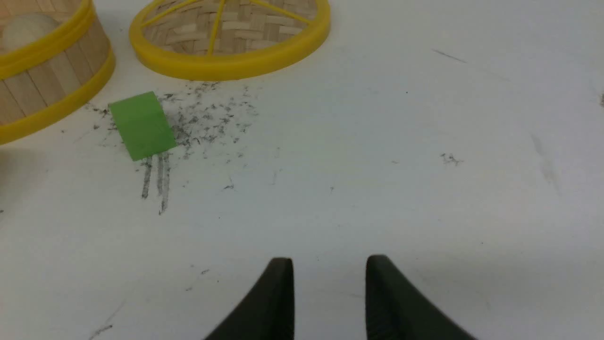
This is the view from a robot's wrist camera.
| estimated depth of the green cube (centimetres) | 31.6 |
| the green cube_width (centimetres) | 3.5 |
